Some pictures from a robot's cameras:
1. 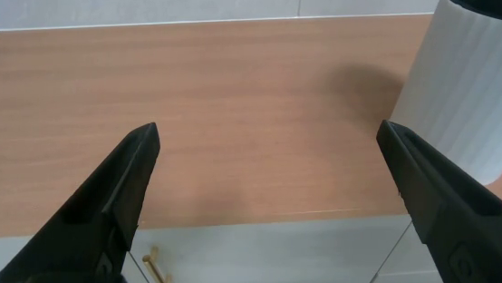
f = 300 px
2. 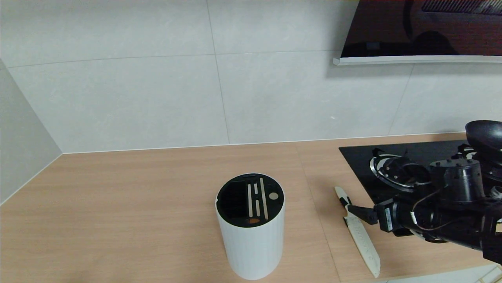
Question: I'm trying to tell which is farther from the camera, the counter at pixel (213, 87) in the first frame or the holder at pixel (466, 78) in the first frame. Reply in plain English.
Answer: Checking the counter at pixel (213, 87) in the first frame against the holder at pixel (466, 78) in the first frame, the farther from the camera turns out to be the counter.

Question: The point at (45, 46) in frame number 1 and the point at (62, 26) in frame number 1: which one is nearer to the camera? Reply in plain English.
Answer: The point at (45, 46) in frame number 1 and the point at (62, 26) in frame number 1 differ in depth, and the closer of them is the point at (45, 46) in frame number 1.

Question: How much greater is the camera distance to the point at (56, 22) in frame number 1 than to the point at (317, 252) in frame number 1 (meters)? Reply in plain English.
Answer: Depth-wise, the point at (56, 22) in frame number 1 exceeds the point at (317, 252) in frame number 1 by 0.272 metres.

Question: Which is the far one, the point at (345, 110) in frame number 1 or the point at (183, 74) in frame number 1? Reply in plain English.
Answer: Out of the point at (345, 110) in frame number 1 and the point at (183, 74) in frame number 1, the one further from the camera is the point at (183, 74) in frame number 1.

